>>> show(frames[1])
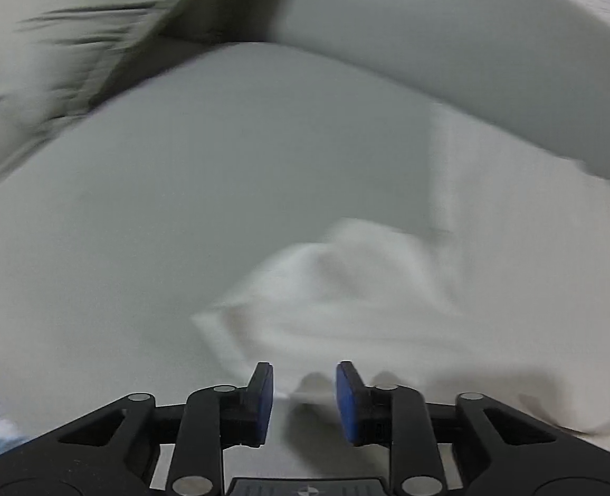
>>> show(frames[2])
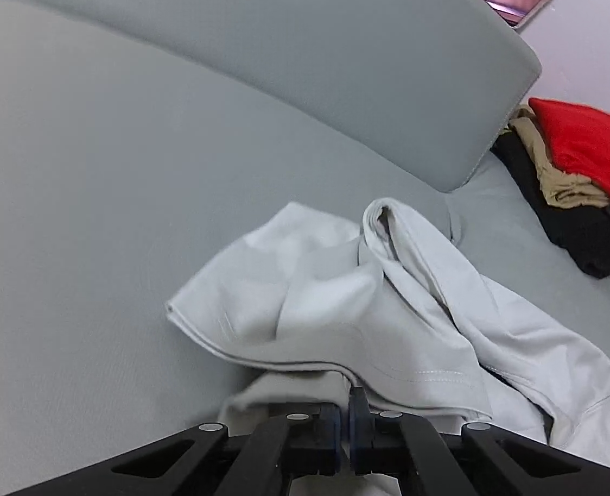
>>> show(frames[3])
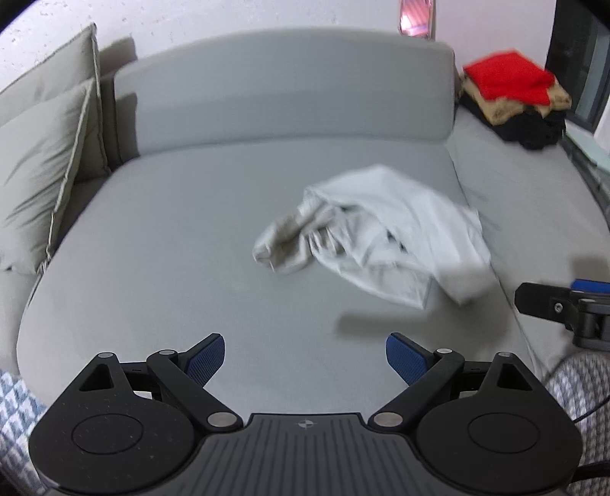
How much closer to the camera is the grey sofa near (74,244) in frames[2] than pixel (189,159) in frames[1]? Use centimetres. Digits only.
15.0
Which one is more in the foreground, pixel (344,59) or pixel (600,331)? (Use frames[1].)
pixel (600,331)
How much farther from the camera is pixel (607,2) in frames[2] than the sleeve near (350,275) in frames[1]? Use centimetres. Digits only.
12.8
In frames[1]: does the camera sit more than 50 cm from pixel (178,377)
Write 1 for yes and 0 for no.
0
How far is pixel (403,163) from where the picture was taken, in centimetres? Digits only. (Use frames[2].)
48.3
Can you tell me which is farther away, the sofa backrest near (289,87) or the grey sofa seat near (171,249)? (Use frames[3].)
sofa backrest
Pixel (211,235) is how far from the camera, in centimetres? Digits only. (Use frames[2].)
28.6
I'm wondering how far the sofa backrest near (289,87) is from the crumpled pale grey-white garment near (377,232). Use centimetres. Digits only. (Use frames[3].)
35.9
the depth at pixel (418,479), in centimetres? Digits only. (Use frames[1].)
5.9
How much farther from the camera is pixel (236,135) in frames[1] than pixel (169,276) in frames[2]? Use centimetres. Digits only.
16.0
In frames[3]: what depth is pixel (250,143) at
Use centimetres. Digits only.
52.1
